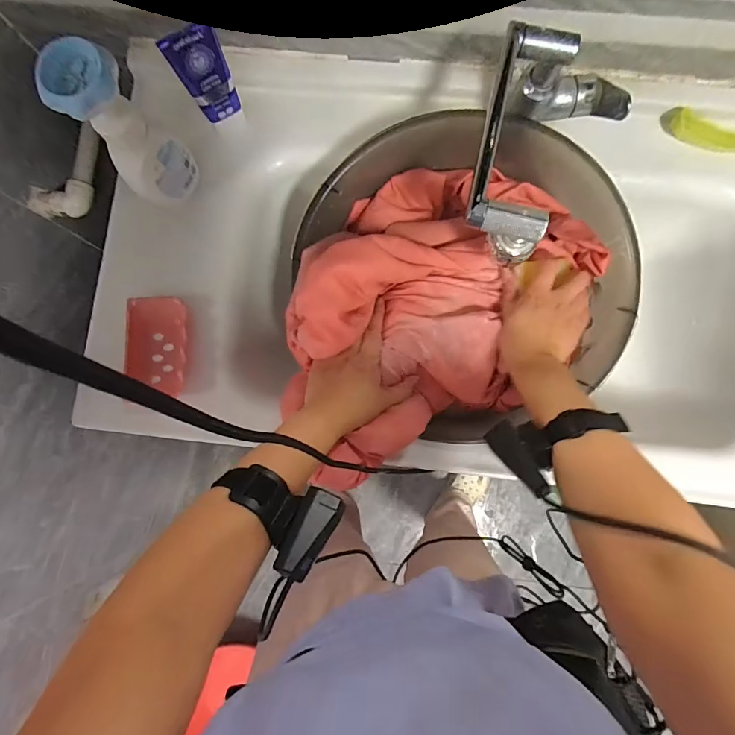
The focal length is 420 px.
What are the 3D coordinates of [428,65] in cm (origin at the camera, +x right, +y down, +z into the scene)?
(7.6, -37.7, 52.7)

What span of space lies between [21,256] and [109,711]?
68.3cm

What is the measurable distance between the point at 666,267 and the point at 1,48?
38.50 inches

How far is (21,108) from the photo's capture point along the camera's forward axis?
600 mm

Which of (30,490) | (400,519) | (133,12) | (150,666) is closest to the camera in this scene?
(150,666)

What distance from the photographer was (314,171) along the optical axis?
0.597m

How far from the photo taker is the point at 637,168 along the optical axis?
0.585m

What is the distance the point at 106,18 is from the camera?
53.8 cm

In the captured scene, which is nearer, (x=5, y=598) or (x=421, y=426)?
(x=421, y=426)

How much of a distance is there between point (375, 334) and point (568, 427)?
21.6cm

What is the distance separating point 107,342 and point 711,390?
2.617 ft

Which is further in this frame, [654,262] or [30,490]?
[30,490]

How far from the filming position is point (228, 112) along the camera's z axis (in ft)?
1.747

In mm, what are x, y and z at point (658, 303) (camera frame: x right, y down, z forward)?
(433, -96, 629)

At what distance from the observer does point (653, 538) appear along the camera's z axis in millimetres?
289

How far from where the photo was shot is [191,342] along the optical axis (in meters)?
0.530

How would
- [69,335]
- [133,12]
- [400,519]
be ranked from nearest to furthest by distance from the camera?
[133,12], [69,335], [400,519]

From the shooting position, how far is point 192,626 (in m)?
0.263

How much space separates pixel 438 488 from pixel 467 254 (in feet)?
3.252

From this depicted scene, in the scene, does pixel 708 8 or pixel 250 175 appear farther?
pixel 250 175

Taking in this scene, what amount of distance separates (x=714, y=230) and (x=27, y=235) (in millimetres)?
995

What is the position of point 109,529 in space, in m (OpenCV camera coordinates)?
(-0.567, 0.356, 0.927)

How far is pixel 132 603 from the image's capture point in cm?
25.0
